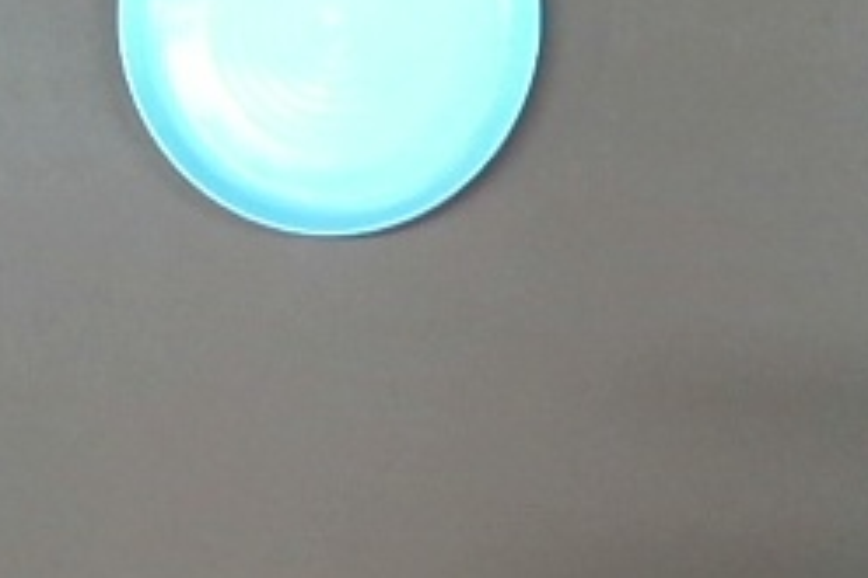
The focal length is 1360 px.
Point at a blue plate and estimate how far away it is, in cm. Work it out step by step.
Position in the image: (330, 22)
Edges: (120, 17), (540, 17)
Span in the image = 540 − 120 = 420 px
Actual span ≈ 18.5 cm
Depth = focal length × actual span ÷ span in the image = 1360 × 18.5 ÷ 420 = 59.9 cm
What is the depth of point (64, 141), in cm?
62.1
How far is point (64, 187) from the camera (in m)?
0.624
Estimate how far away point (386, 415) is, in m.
0.639
